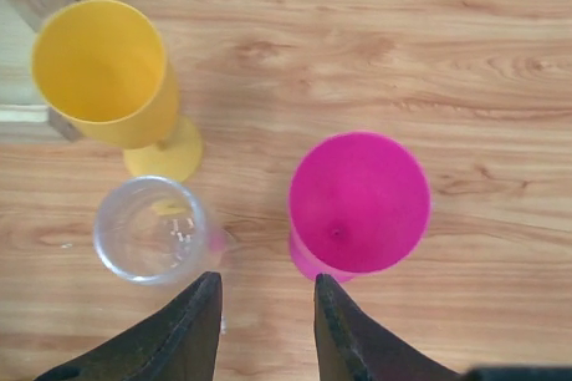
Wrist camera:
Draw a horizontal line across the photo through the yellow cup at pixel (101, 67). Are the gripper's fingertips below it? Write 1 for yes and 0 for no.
1
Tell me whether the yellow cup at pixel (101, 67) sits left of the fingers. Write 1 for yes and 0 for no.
1
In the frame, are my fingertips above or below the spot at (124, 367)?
above
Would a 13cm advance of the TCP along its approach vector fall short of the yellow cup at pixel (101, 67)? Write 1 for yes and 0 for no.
1
